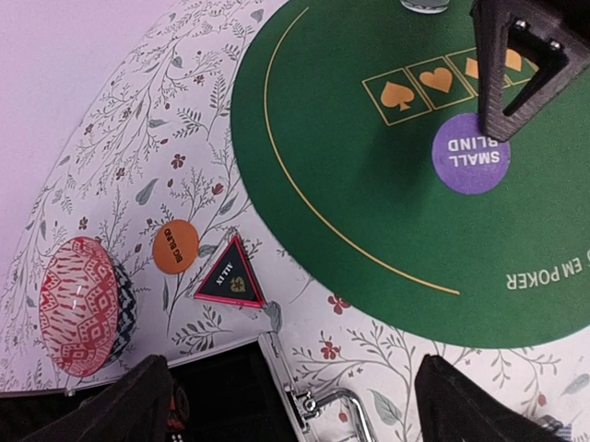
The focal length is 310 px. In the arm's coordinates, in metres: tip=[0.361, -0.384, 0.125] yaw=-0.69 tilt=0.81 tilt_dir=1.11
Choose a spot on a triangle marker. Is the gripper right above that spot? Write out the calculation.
Triangle marker: at (230, 283)
Where the gripper would land: (335, 348)
Error right in the picture ≈ -0.078 m
Error up in the picture ≈ 0.049 m
Picture right, in the arm's axes = (cos(yaw), sin(yaw)) = (cos(-0.69), sin(-0.69)) = (0.771, -0.637)
Picture up, in the arm's axes = (-sin(yaw), cos(yaw)) = (0.637, 0.771)
Move = error right × picture right + error up × picture up = -0.078 × (0.771, -0.637) + 0.049 × (0.637, 0.771) = (-0.029, 0.087) m
New position = tip + move = (0.361, -0.384) + (-0.029, 0.087) = (0.332, -0.297) m
Distance to move = √((-0.029)² + 0.087²) = 0.092 m
Lined up (within 0.02 m)? 0.092 ≥ 0.02, so no
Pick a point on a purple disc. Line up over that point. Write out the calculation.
Purple disc: at (472, 161)
Where the gripper would land: (335, 348)
Error right in the picture ≈ 0.090 m
Error up in the picture ≈ 0.099 m
Picture right, in the arm's axes = (cos(yaw), sin(yaw)) = (cos(-0.69), sin(-0.69)) = (0.771, -0.637)
Picture up, in the arm's axes = (-sin(yaw), cos(yaw)) = (0.637, 0.771)
Move = error right × picture right + error up × picture up = 0.090 × (0.771, -0.637) + 0.099 × (0.637, 0.771) = (0.132, 0.019) m
New position = tip + move = (0.361, -0.384) + (0.132, 0.019) = (0.493, -0.365) m
Distance to move = √(0.132² + 0.019²) = 0.133 m
Lined up before the move (within 0.02 m)? 0.133 ≥ 0.02, so no
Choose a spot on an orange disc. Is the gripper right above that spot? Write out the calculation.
Orange disc: at (177, 238)
Where the gripper would land: (335, 348)
Error right in the picture ≈ -0.133 m
Error up in the picture ≈ 0.087 m
Picture right, in the arm's axes = (cos(yaw), sin(yaw)) = (cos(-0.69), sin(-0.69)) = (0.771, -0.637)
Picture up, in the arm's axes = (-sin(yaw), cos(yaw)) = (0.637, 0.771)
Move = error right × picture right + error up × picture up = -0.133 × (0.771, -0.637) + 0.087 × (0.637, 0.771) = (-0.047, 0.152) m
New position = tip + move = (0.361, -0.384) + (-0.047, 0.152) = (0.314, -0.232) m
Distance to move = √((-0.047)² + 0.152²) = 0.159 m
Lined up (within 0.02 m)? 0.159 ≥ 0.02, so no
